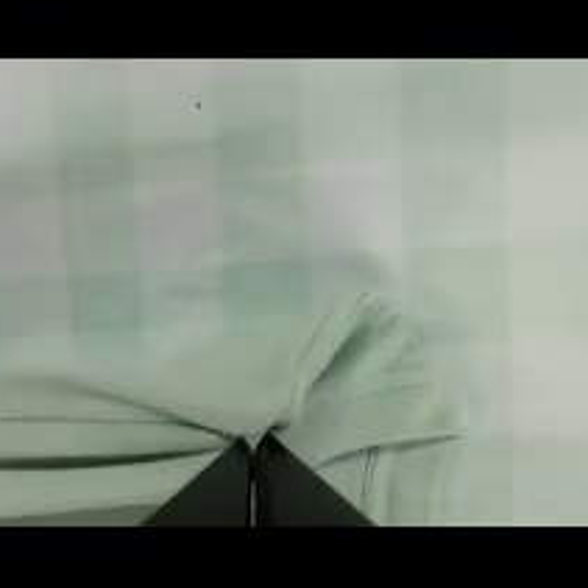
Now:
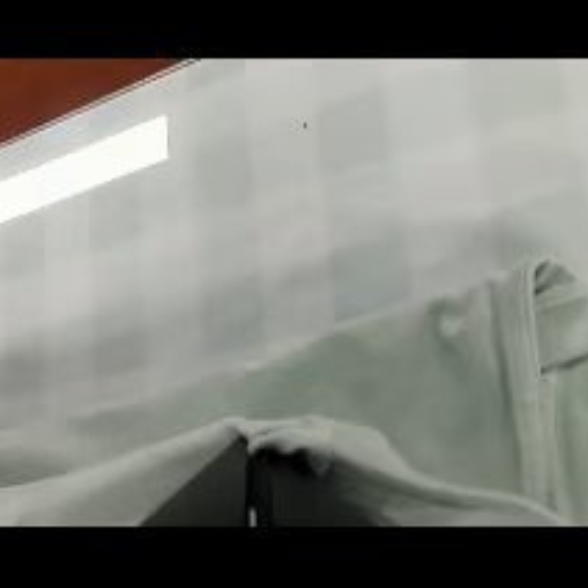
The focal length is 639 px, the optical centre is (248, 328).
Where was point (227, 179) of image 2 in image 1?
[95, 171]
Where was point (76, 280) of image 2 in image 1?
out of view
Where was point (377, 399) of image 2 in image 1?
hidden
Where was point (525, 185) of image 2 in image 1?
[438, 244]
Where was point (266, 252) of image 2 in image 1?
[145, 272]
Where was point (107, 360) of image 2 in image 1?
out of view
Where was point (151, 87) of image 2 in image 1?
out of view
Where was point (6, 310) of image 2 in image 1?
out of view
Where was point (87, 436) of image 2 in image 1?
out of view
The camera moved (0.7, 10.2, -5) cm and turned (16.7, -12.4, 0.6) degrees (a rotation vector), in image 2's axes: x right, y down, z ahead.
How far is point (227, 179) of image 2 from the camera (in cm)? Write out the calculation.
Same point in image 1: (95, 171)
Lens distortion: small
Without the rotation = (95, 171) rotated by (-16.7, 12.4, -0.6) degrees = (239, 363)
Disparity in y = 363 − 179 = 184 px
Pixels from centre = 363 − 328 = 35 px
Depth = (focal length × move down − pixels from centre × move ahead) ÷ disparity = (639 × 10.2 − 35 × (-5)) ÷ 184 = (6517.8 − (-175)) ÷ 184 = 6692.8 ÷ 184 = 36.4 cm
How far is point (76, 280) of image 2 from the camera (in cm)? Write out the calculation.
Same point in image 1: out of view, so can't triangulate
Depth ≈ 40.5 cm
